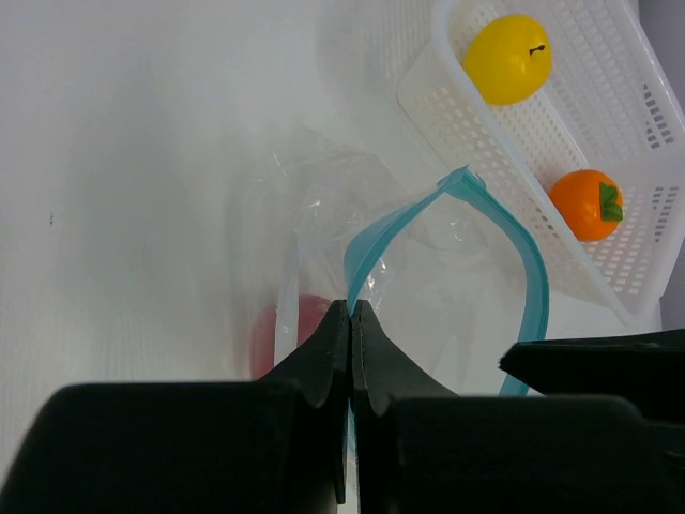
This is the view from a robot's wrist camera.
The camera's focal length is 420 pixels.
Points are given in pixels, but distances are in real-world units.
Please compute the straight-line distance between the spot at (376, 154) and the spot at (37, 71).

248 mm

Depth estimate for the spot at (197, 226), please.

294 mm

Range to the spot at (99, 352)?

259 mm

